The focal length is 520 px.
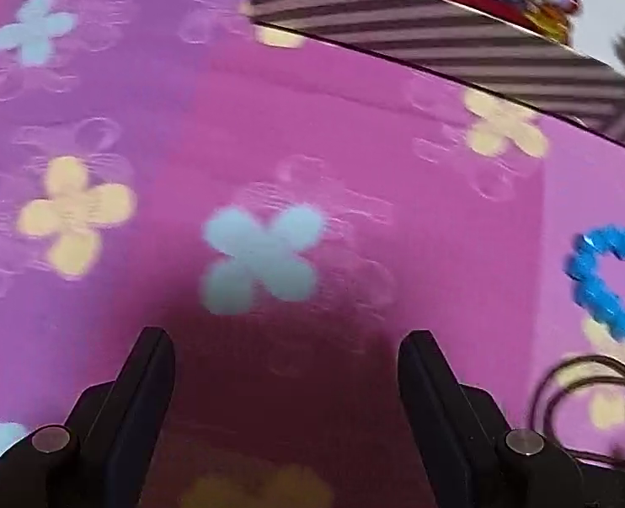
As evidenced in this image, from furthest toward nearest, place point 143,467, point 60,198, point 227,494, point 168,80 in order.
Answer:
point 168,80
point 60,198
point 227,494
point 143,467

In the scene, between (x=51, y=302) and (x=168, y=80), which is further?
(x=168, y=80)

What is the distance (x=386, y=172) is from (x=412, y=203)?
0.01 meters

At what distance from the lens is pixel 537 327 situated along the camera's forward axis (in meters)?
0.16

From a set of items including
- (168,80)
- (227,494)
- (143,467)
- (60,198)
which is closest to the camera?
(143,467)

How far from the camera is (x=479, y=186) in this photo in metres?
0.17

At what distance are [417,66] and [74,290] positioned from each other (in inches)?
5.83

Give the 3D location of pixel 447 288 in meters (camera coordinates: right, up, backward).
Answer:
(0.042, -0.011, -0.159)

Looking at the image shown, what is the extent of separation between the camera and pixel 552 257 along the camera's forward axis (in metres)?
0.17

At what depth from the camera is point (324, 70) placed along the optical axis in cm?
18.4

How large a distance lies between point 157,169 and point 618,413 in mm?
176

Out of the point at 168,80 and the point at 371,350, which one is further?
the point at 168,80

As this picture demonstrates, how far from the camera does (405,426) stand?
142 mm

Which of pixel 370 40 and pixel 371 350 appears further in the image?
pixel 370 40

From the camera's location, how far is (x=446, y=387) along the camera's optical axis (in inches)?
3.90

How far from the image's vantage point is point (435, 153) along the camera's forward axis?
6.96 inches

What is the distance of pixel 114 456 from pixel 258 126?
0.406ft

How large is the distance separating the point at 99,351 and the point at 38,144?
7.8 cm

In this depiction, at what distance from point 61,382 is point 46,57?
0.12 meters

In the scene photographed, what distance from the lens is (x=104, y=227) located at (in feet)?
0.50

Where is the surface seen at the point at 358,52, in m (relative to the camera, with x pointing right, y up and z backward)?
(0.018, 0.077, -0.190)

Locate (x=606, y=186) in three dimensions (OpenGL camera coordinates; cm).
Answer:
(11.7, 2.5, -18.2)

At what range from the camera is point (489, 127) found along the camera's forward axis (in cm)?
18.4
